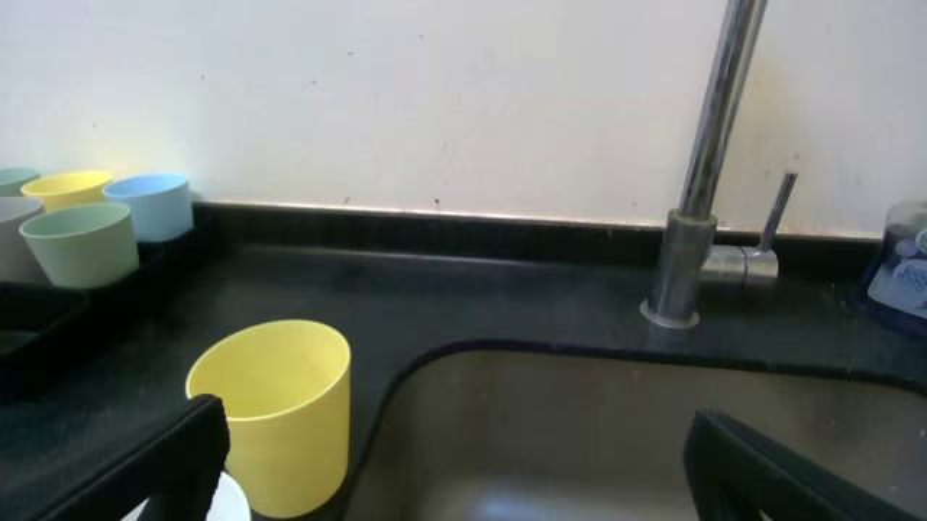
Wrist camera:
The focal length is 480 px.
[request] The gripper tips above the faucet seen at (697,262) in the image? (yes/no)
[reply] No.
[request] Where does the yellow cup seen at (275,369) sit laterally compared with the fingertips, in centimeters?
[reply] Seen from the wrist camera, the yellow cup seen at (275,369) is offset from the fingertips by 10.6cm left.
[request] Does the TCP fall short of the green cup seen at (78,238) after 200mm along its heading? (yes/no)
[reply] Yes.
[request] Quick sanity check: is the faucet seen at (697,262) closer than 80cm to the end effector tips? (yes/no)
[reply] Yes.
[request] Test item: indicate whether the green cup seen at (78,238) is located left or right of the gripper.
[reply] To grasp the green cup seen at (78,238), the jaws have to slide left.
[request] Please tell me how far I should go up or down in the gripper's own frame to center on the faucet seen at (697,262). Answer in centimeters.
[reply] The up/down offset of the faucet seen at (697,262) from the tool axis, in the end effector's frame, is 10.0cm down.
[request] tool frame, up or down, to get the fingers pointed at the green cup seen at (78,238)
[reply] In gripper coordinates, pointing straight at the green cup seen at (78,238) requires the gripper to move down.
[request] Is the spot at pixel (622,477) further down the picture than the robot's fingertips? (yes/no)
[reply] Yes.
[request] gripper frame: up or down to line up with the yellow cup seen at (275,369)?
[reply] To aim directly at the yellow cup seen at (275,369), the end effector must shift, in its own frame, down.
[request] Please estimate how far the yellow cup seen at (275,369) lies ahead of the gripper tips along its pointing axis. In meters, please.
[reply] Measured along the approach axis, the fingertips are short of the yellow cup seen at (275,369) by 0.130m.
